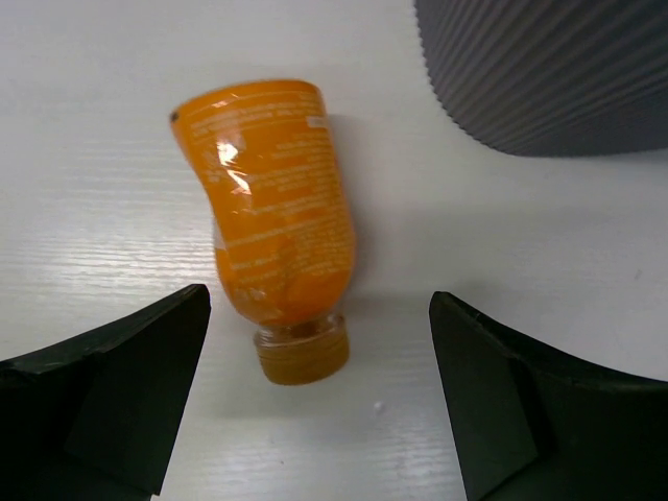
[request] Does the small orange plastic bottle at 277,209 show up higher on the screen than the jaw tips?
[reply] Yes
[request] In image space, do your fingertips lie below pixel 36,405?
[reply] No
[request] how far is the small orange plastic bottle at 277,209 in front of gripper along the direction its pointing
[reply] Roughly 0.8 inches
